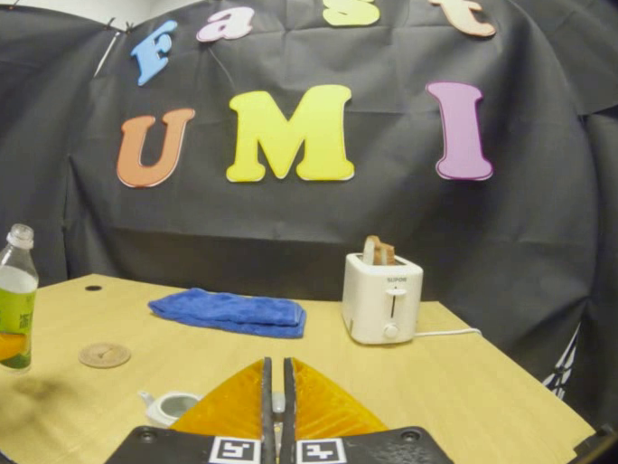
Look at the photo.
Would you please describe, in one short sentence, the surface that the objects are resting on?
They are resting on a light wooden tabletop.
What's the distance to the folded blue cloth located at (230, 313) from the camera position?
0.584 m
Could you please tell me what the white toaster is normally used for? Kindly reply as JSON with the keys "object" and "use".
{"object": "white toaster", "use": "toasting slices of bread"}
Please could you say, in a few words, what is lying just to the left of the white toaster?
A folded blue cloth
